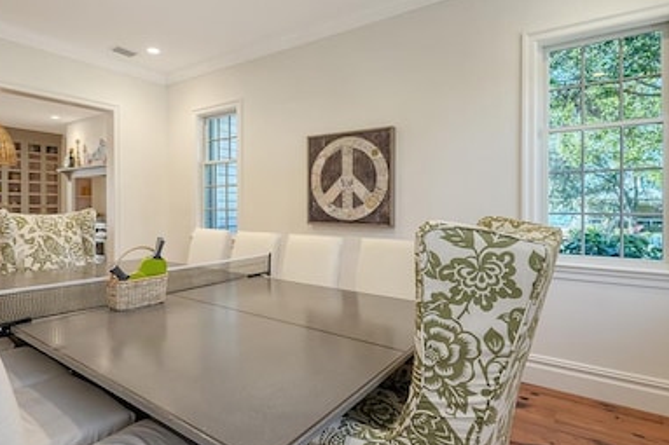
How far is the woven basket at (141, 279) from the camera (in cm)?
185.4
